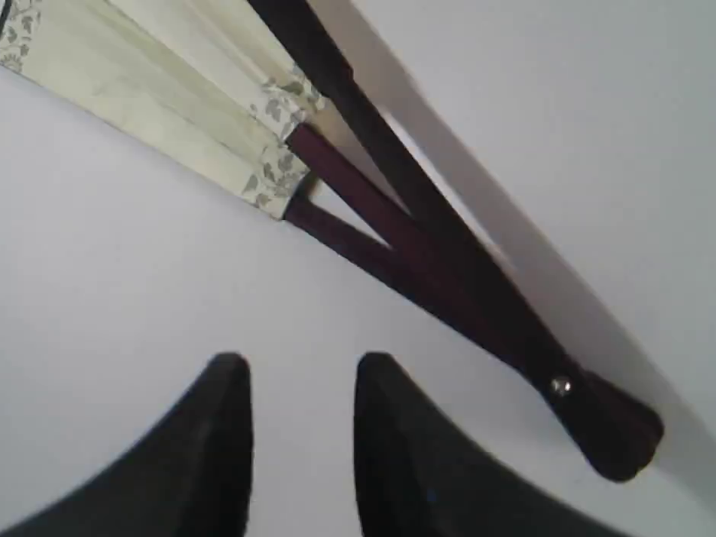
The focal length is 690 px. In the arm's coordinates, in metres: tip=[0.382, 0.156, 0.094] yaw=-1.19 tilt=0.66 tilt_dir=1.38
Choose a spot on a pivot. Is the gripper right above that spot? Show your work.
Pivot: at (560, 386)
Where the gripper would land: (475, 340)
Gap right in the picture ≈ 0.028 m
Gap up in the picture ≈ -0.006 m
Picture right, in the arm's axes = (cos(yaw), sin(yaw)) = (cos(-1.19), sin(-1.19)) = (0.372, -0.928)
Picture up, in the arm's axes = (-sin(yaw), cos(yaw)) = (0.928, 0.372)
Move = gap right × picture right + gap up × picture up = 0.028 × (0.372, -0.928) + (-0.006) × (0.928, 0.372) = (0.005, -0.028) m
Goal = tip + move = (0.382, 0.156) + (0.005, -0.028) = (0.387, 0.128) m
Distance to move = √(0.005² + (-0.028)²) = 0.028 m
Lined up (within 0.02 m)? 0.028 ≥ 0.02, so no
